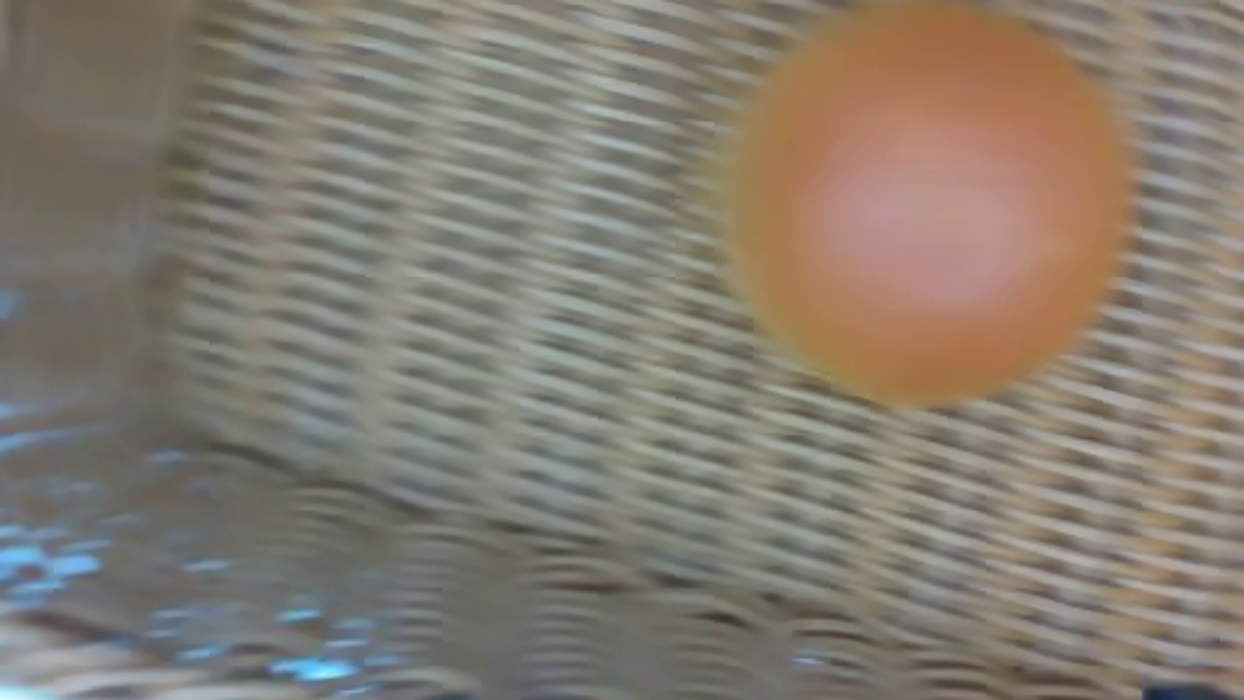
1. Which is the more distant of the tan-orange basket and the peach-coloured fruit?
the tan-orange basket
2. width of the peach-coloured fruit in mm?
66 mm
